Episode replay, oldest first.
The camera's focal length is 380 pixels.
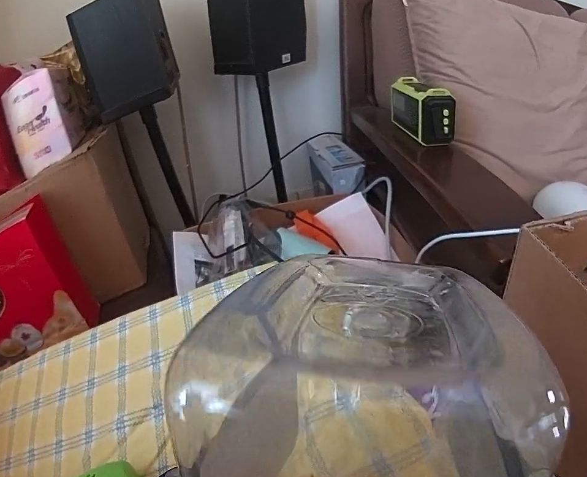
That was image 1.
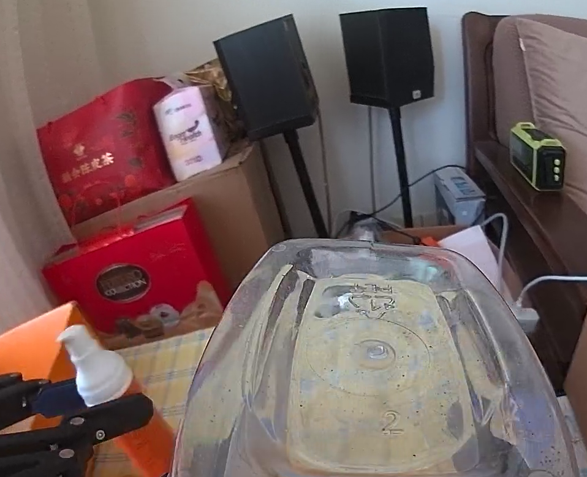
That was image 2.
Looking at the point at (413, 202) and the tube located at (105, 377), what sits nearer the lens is the tube located at (105, 377).
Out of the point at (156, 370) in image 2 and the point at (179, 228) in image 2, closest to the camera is the point at (156, 370) in image 2.
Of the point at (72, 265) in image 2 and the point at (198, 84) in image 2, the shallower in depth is the point at (72, 265) in image 2.
